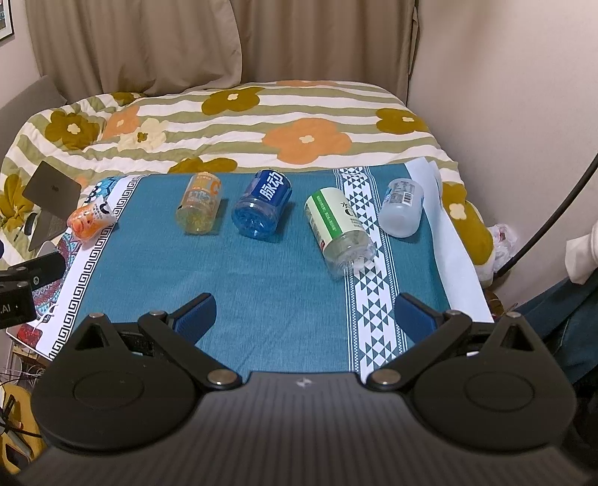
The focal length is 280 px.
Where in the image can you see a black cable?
[558, 212]

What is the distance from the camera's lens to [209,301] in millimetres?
123

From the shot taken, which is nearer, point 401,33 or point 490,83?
point 490,83

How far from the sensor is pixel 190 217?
0.378m

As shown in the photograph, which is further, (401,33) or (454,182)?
(401,33)

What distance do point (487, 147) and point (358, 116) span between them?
1.659ft

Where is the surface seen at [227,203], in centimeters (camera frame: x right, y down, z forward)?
(-12.2, -4.3, 44.6)

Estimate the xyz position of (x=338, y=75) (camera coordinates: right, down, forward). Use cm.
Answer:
(19.9, -84.8, 136.3)

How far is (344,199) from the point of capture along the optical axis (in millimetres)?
372

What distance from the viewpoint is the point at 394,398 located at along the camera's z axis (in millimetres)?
49

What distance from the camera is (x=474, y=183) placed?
2.901 feet

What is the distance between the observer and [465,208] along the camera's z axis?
0.580 meters

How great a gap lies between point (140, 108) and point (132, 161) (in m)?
0.462

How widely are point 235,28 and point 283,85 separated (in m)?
0.375

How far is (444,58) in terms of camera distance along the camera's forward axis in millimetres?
912

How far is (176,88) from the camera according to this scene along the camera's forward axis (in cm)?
132.0

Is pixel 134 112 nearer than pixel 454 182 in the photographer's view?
No

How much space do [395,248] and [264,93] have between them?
100.4 centimetres
